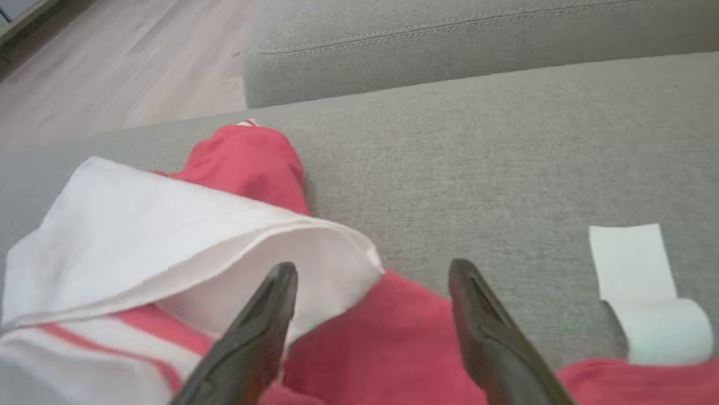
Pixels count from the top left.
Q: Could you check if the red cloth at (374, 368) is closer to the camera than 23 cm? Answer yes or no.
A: Yes.
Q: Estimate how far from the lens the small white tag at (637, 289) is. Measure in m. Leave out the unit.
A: 0.131
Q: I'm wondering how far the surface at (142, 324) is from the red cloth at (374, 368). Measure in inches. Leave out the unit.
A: 2.8
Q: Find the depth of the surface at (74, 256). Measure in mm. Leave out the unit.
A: 132
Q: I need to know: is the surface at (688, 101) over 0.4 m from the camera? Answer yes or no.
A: No.
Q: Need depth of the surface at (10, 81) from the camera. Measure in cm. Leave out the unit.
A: 179.5
